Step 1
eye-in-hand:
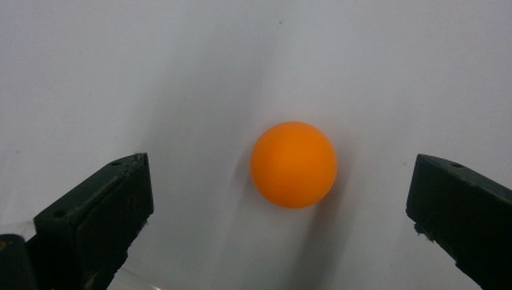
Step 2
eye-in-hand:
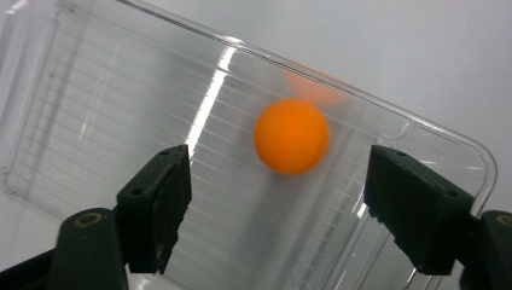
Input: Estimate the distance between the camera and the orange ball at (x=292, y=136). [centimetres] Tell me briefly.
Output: 12.1cm from the camera.
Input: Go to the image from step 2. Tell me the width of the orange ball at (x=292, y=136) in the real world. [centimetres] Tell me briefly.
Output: 3.7cm, roughly.
